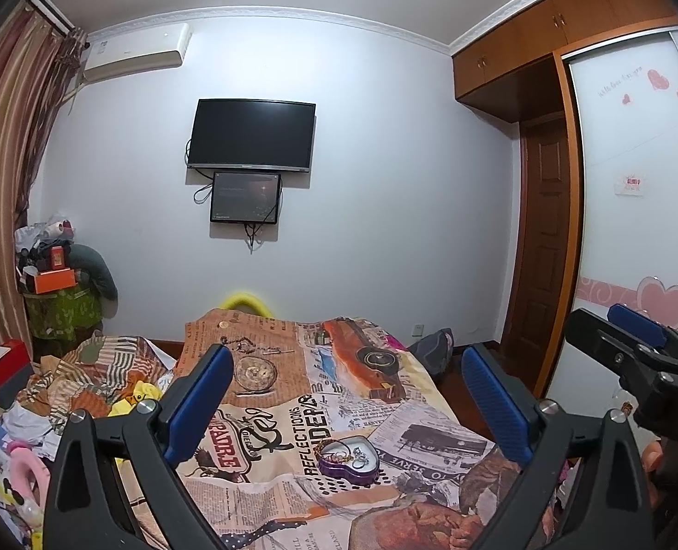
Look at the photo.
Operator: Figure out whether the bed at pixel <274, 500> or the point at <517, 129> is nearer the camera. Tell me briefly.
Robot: Closer: the bed at pixel <274, 500>
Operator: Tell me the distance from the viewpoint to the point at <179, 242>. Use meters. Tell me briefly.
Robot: Around 1.50 m.
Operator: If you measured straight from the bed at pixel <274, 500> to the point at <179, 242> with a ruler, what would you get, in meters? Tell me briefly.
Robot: Straight line: 1.56 m.
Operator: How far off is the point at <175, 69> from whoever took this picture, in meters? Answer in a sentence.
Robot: The camera is 1.25 m from the point at <175, 69>.
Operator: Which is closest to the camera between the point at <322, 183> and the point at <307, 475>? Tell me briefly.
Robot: Should be the point at <307, 475>.
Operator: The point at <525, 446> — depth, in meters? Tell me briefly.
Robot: Depth: 0.07 m.
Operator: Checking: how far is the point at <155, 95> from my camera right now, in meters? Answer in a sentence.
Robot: I'd say 1.26 m.
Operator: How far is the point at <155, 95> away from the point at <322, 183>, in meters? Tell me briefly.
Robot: Around 1.30 m.
